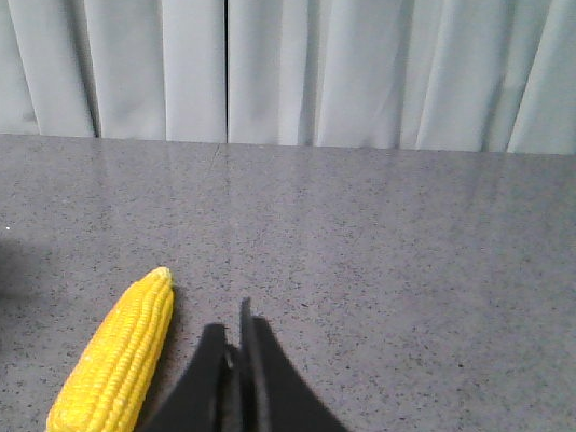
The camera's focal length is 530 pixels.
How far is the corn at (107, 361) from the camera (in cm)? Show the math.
Real size ≈ 4.9 cm
Endpoints: (84, 350), (151, 383)
Size in the image = √((151 - 84)² + (383 - 350)²) = 75 px
Depth = focal length × real size / size in the image = 530 × 4.9 / 75 = 34.6 cm
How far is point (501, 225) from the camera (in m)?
0.566
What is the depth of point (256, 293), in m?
0.470
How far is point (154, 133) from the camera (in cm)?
79.2
